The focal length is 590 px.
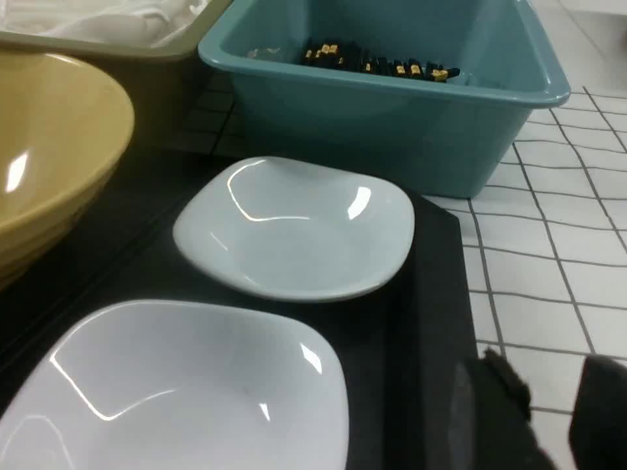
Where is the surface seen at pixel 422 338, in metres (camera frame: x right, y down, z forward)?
(0.049, 0.047, 0.266)

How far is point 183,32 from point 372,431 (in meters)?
0.28

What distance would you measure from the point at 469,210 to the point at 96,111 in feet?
0.80

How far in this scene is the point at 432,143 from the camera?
378 millimetres

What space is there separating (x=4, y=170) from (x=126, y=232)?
0.08 m

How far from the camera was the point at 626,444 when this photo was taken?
0.288ft

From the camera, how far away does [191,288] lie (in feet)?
1.06

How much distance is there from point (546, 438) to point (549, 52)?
0.25 meters

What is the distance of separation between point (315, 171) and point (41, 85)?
0.17m

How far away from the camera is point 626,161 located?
47.1 centimetres

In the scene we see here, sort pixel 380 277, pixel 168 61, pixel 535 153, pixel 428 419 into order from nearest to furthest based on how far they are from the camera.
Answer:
1. pixel 428 419
2. pixel 380 277
3. pixel 168 61
4. pixel 535 153

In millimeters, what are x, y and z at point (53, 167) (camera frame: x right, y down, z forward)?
(-149, -39, 345)

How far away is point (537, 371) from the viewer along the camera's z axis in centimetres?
29.1

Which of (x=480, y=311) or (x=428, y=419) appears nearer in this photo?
(x=428, y=419)

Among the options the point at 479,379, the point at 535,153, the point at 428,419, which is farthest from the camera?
the point at 535,153

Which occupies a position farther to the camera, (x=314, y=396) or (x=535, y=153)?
(x=535, y=153)

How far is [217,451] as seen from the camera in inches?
9.49

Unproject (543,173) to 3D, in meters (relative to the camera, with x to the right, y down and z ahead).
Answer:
(0.173, -0.046, 0.448)

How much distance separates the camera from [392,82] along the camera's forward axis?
34.5cm

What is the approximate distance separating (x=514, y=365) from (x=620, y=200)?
19.9 cm

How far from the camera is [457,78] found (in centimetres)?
58.6

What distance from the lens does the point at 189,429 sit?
9.78 inches

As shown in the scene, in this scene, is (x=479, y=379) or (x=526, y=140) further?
(x=526, y=140)
